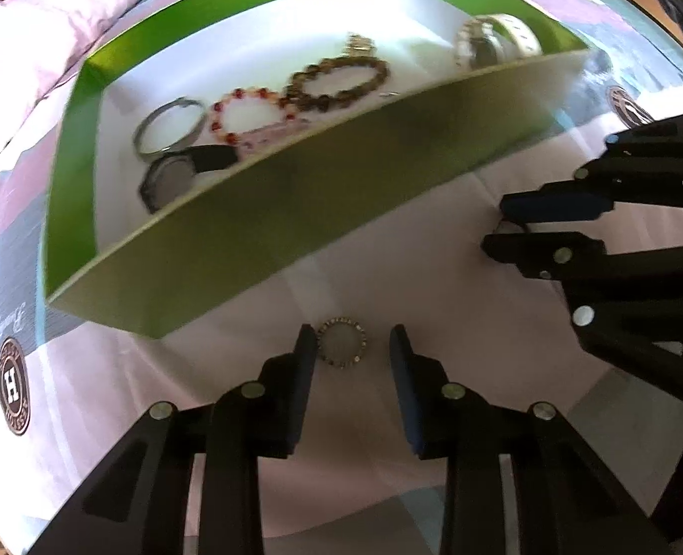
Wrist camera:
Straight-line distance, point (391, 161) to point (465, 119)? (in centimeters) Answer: 3.6 centimeters
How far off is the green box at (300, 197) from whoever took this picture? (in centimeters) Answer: 9.8 centimeters
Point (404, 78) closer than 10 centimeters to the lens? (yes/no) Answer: No
